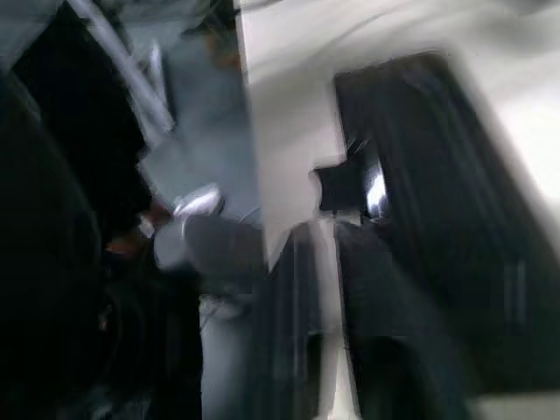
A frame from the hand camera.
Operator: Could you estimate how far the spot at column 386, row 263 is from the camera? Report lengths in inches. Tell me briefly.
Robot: The depth is 2.9 inches.
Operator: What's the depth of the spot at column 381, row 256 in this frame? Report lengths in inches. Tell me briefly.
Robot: It's roughly 3.0 inches from the lens.
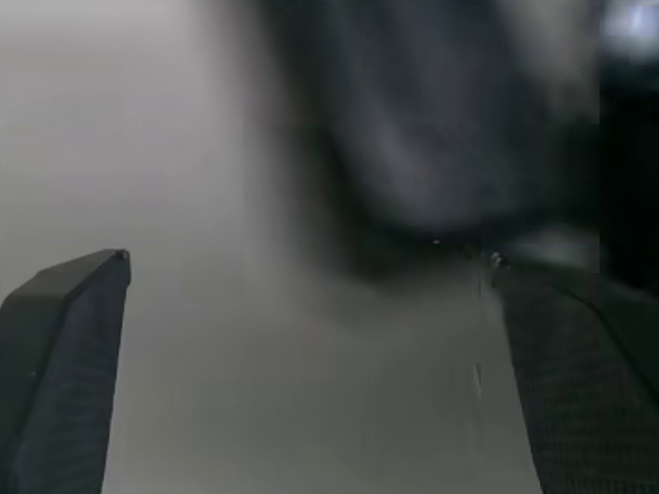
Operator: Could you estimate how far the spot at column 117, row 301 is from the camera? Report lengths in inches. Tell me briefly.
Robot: The depth is 3.6 inches.
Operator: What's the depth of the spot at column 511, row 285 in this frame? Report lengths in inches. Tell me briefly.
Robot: It's roughly 3.9 inches from the lens.
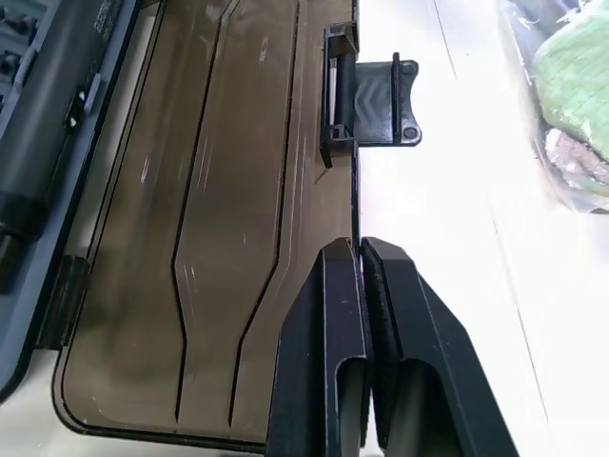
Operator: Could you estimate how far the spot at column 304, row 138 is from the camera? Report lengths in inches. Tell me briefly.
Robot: The depth is 5.7 inches.
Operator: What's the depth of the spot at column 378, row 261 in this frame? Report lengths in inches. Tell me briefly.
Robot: It's roughly 3.1 inches from the lens.
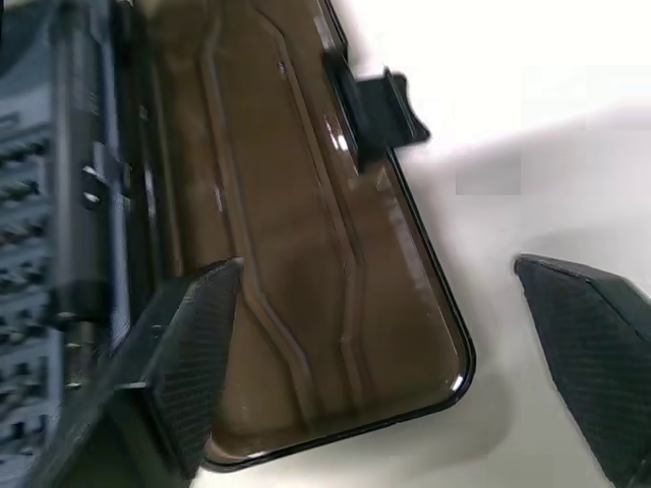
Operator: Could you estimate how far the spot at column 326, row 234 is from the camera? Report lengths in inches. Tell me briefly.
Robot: The depth is 5.1 inches.
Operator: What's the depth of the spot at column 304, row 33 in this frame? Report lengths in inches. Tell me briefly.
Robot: It's roughly 6.4 inches from the lens.
